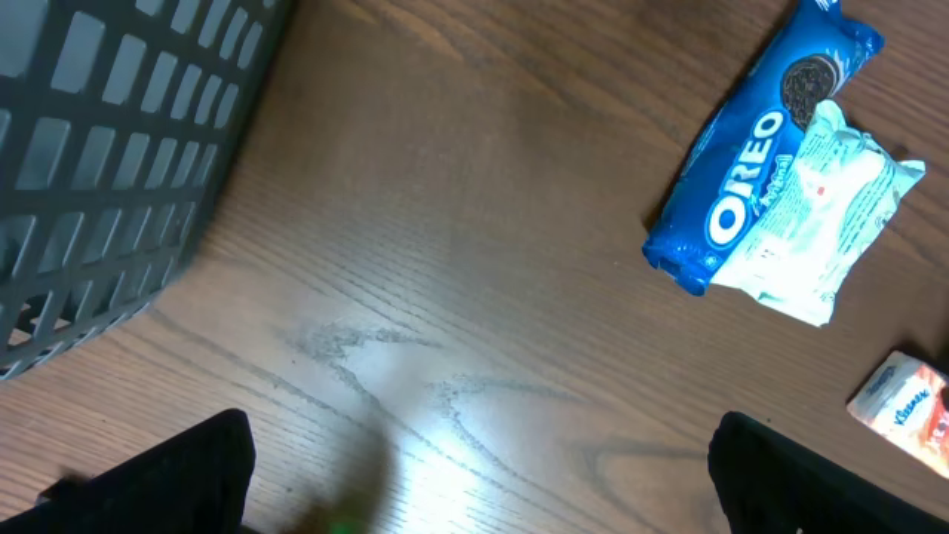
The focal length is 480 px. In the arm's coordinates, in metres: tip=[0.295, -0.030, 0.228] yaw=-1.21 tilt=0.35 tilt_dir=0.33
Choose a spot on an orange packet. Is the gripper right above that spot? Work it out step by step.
Orange packet: pixel (897, 405)
Going straight down, the gripper lands at: (471, 280)
Gap right in the picture ≈ 0.289 m
Gap up in the picture ≈ -0.080 m
Picture right, in the arm's axes = (cos(yaw), sin(yaw)) = (cos(-1.21), sin(-1.21)) = (0.353, -0.936)
Picture up, in the arm's axes = (-sin(yaw), cos(yaw)) = (0.936, 0.353)
Move = gap right · picture right + gap up · picture up = 0.289 · (0.353, -0.936) + (-0.080) · (0.936, 0.353) = (0.027, -0.299) m
Goal = tip + move = (0.295, -0.030) + (0.027, -0.299) = (0.322, -0.329) m
Distance to move = √(0.027² + (-0.299)²) = 0.300 m
Lined up (within 0.02 m)? 0.300 ≥ 0.02, so no
